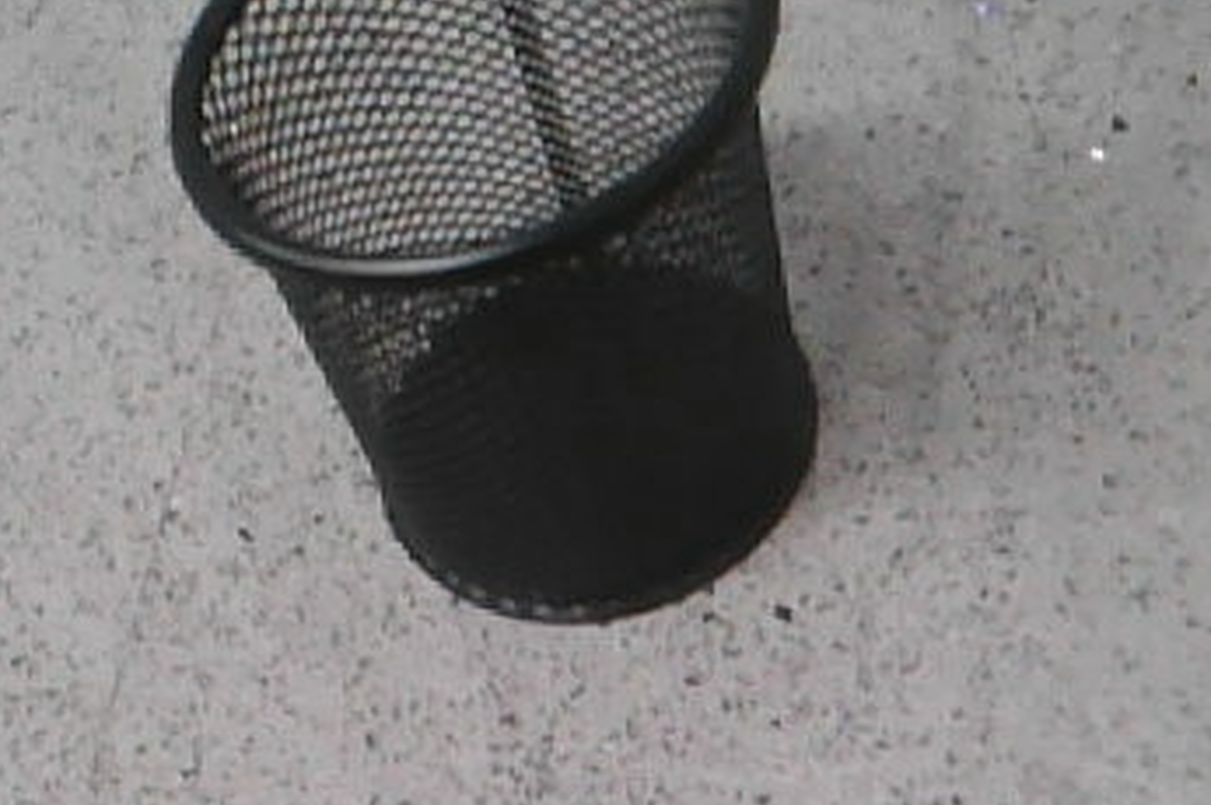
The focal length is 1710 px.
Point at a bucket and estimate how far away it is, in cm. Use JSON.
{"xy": [530, 253], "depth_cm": 21.8}
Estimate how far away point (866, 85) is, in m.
0.350
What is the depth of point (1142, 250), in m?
0.310
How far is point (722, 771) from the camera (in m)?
0.274
